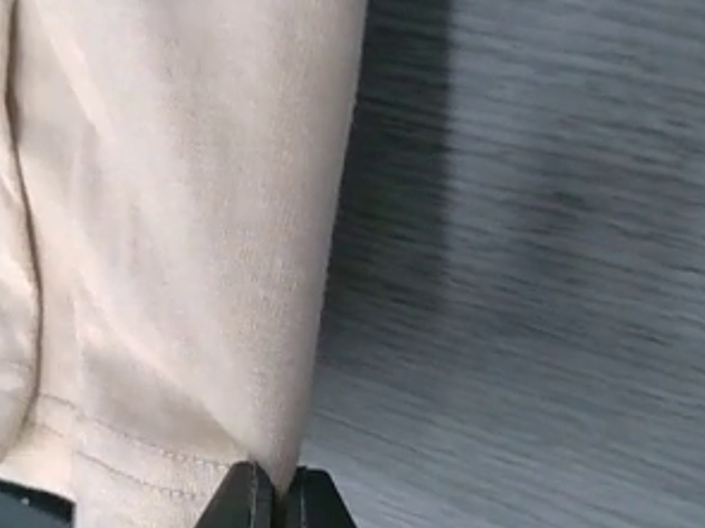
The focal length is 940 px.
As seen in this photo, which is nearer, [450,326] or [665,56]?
[665,56]

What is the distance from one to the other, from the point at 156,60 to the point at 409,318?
65 millimetres

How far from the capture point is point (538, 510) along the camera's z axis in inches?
6.99

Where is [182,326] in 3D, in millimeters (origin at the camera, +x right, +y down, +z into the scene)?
(-30, 11, 165)

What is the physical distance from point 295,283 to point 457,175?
0.04m

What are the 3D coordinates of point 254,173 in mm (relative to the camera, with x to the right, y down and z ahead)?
(-16, -15, 156)

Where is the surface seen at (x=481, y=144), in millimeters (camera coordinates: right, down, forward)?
(22, -20, 163)

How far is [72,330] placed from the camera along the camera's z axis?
0.19m

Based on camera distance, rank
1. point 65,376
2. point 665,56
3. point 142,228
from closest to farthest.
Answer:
point 665,56 → point 142,228 → point 65,376

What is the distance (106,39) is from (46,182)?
3.6cm

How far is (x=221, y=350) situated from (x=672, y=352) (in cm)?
7.6

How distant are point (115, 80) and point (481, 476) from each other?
0.10 meters

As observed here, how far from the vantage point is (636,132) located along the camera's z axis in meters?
0.15

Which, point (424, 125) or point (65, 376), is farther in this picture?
point (65, 376)

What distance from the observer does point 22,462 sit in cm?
21.0

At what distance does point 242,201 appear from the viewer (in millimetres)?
157

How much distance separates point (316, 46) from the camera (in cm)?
15.2

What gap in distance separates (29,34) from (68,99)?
0.054 feet

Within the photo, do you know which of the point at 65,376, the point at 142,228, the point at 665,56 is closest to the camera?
the point at 665,56

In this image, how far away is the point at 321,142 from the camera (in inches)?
6.04

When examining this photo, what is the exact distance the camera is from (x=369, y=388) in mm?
187

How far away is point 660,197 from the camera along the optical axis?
15.3 centimetres
